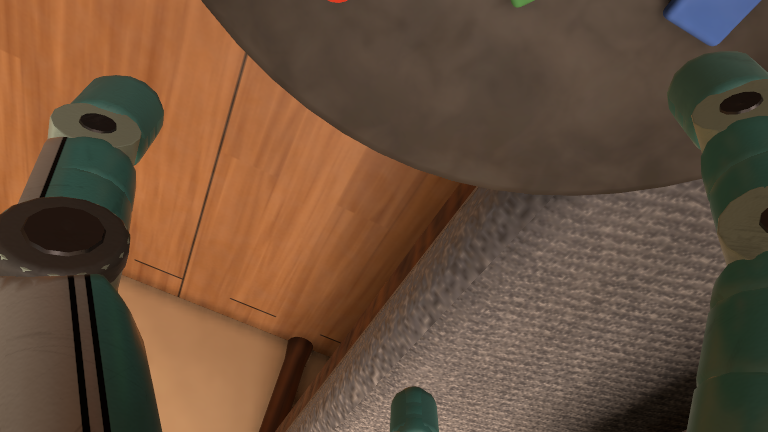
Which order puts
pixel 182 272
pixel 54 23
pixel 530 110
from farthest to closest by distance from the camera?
1. pixel 182 272
2. pixel 54 23
3. pixel 530 110

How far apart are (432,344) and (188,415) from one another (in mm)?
811

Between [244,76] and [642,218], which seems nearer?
[642,218]

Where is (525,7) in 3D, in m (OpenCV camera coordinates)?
(0.084, -0.124, 0.268)

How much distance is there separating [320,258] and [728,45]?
2.946 ft

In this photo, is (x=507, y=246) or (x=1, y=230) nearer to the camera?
(x=1, y=230)

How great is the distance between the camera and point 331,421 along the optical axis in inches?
25.53

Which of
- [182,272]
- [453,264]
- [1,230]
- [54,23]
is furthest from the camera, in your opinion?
[182,272]

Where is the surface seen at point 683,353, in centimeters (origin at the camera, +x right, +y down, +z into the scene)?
(29.3, 13.5, 44.2)

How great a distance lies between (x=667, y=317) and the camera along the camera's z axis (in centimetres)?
41.5

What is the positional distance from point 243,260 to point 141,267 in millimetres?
296

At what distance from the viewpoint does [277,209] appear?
99.1 centimetres

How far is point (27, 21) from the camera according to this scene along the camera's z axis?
2.623 ft

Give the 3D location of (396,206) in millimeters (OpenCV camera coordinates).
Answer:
(26, -20, 942)

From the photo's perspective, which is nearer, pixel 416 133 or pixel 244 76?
pixel 416 133

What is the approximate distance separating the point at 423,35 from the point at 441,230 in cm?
30.1

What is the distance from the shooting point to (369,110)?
0.322 meters

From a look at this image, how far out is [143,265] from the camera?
116.8cm

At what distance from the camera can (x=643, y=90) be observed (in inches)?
11.36

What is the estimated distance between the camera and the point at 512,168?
336 mm

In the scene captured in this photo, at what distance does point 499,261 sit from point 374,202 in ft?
1.820

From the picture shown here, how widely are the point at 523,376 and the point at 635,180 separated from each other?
267mm

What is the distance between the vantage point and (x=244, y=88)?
0.823 metres
